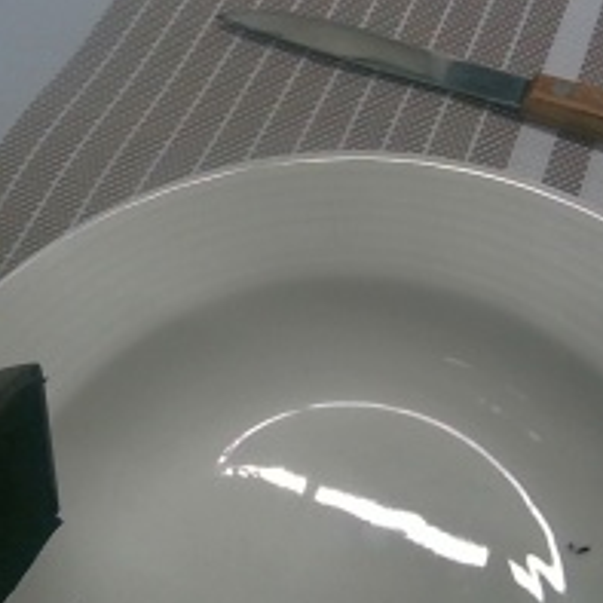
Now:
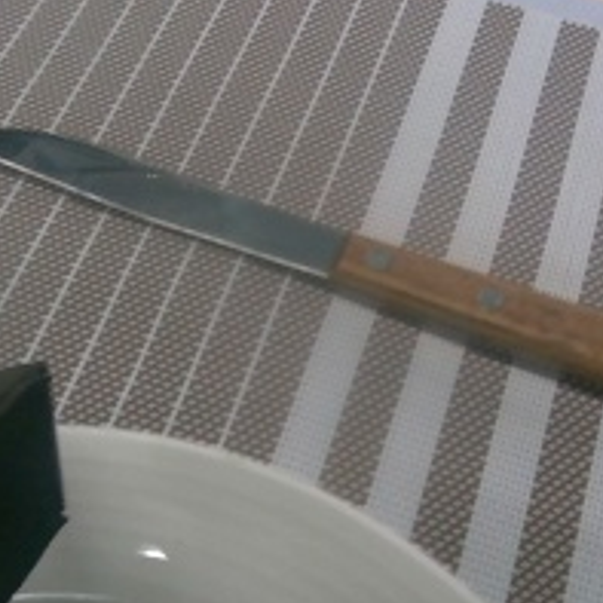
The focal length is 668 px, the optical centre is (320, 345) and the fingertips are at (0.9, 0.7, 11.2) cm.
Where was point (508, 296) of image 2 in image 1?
out of view
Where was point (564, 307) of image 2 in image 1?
out of view
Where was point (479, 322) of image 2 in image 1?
out of view
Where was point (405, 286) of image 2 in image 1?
[585, 107]
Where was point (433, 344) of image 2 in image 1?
out of view
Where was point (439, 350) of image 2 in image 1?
out of view
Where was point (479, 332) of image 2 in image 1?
out of view
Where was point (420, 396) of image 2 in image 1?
[595, 193]
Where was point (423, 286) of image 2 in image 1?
[599, 107]
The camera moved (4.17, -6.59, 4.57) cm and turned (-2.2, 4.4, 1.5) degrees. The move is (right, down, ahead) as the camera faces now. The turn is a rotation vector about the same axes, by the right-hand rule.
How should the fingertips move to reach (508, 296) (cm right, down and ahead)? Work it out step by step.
Match in image 1: out of view, so can't triangulate
Depth by eye ≈ 15.1 cm
Right of the camera = (x − centre x) × depth / focal length = (508 − 320) × 15.1 / 668 = 4.2 cm
Down from the camera = (y − centre y) × depth / focal length = (296 − 345) × 15.1 / 668 = -1.1 cm
From the fingertips = (right, down, depth) − fingertips = (4.2, -1.1, 15.1) − (0.9, 0.7, 11.2) = (3.3, -1.8, 3.9) cm
Between the fingers? no
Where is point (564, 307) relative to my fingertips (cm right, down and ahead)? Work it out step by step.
Match in image 1: out of view, so can't triangulate
Depth by eye ≈ 15.0 cm
Right of the camera = (x − centre x) × depth / focal length = (564 − 320) × 15.0 / 668 = 5.5 cm
Down from the camera = (y − centre y) × depth / focal length = (307 − 345) × 15.0 / 668 = -0.9 cm
From the fingertips = (right, down, depth) − fingertips = (5.5, -0.9, 15.0) − (0.9, 0.7, 11.2) = (4.6, -1.6, 3.8) cm
Between the fingers? no
